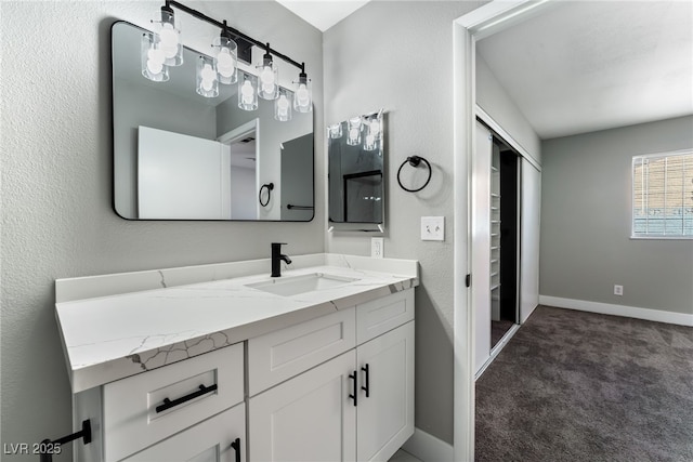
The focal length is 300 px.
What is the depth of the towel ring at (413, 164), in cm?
148.7
